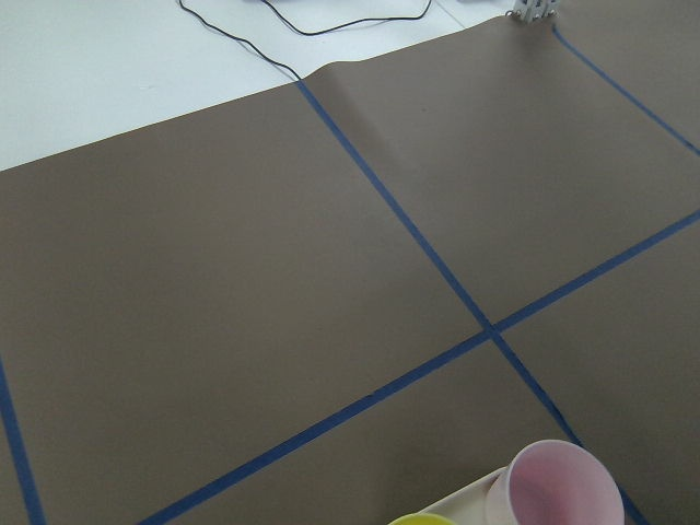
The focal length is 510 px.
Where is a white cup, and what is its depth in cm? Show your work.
Position in the image: (555, 483)
Edge pixels: (496, 482), (614, 482)
Apparent size = 614 - 496 = 118 px
Actual size ≈ 8.6 cm
Depth = focal length · actual size / apparent size = 510 · 8.6 / 118 = 37.2 cm
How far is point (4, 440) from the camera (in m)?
0.41
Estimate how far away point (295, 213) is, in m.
0.55
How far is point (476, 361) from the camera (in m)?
0.47
